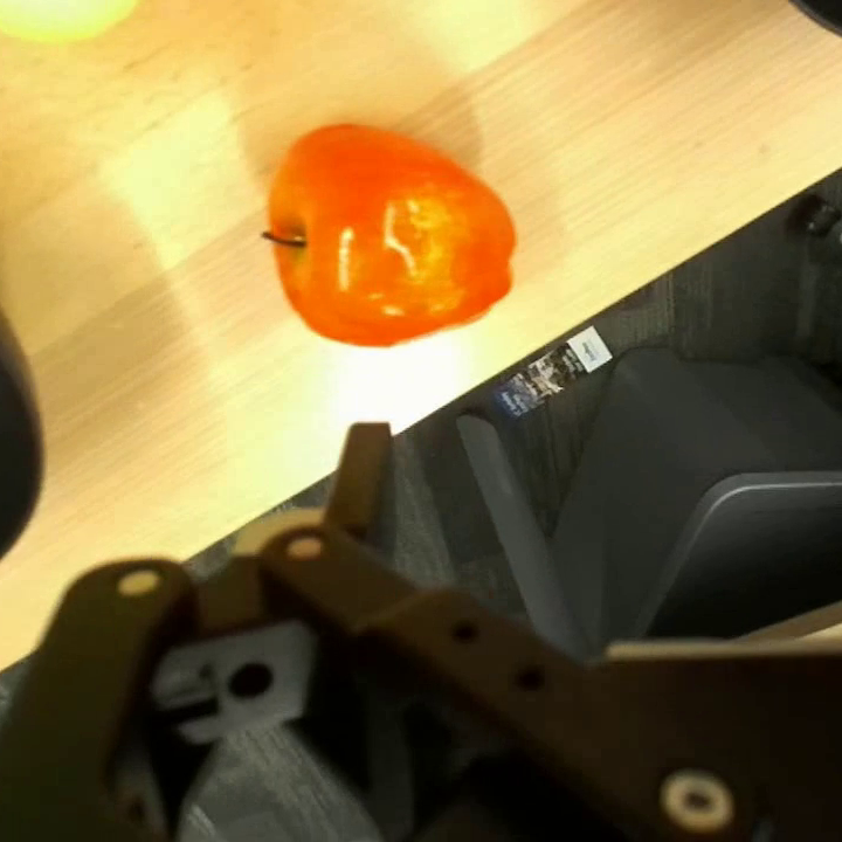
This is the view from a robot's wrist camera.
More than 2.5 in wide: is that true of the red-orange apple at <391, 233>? yes
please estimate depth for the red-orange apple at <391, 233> approximately 26.5 cm
